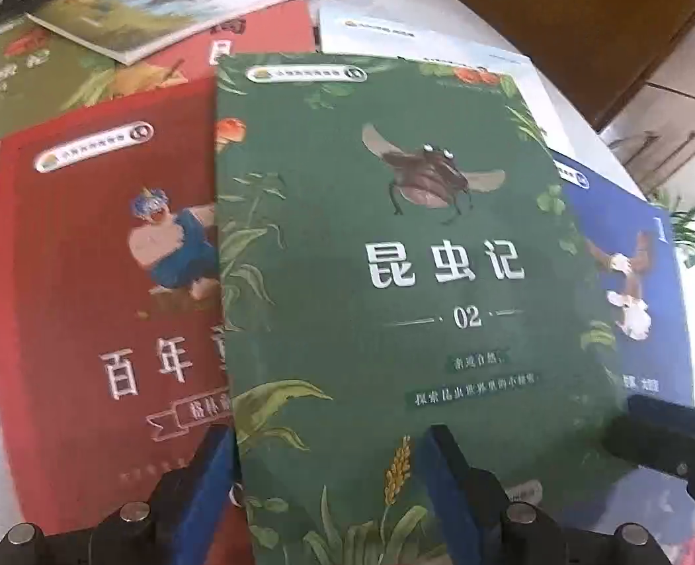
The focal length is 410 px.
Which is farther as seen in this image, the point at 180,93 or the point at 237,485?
the point at 180,93

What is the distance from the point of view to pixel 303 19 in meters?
0.228

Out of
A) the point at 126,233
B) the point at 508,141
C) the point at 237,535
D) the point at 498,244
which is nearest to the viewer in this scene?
the point at 237,535

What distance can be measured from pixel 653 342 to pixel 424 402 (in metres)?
0.157

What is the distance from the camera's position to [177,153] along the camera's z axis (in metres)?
0.153

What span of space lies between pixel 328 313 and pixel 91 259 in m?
0.090

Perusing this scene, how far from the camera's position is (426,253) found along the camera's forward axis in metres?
0.149

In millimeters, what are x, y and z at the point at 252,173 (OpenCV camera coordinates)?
(-35, -42, 146)

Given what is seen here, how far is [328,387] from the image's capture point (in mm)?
124

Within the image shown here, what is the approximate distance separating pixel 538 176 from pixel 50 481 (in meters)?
0.243

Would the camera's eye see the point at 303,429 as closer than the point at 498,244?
Yes

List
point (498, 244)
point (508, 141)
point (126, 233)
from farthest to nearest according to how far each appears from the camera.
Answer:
1. point (508, 141)
2. point (498, 244)
3. point (126, 233)

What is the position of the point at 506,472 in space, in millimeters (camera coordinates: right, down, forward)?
(57, 65, 125)

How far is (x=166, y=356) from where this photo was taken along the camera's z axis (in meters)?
0.122

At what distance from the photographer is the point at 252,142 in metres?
0.152

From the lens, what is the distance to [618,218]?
0.686 feet

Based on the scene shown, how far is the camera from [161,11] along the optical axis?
21.1cm

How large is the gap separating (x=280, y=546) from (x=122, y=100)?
198mm

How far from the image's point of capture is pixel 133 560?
54mm

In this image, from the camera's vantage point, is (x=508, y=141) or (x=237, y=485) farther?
(x=508, y=141)

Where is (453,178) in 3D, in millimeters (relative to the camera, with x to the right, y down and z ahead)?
(45, -45, 166)

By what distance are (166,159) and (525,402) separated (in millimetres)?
170
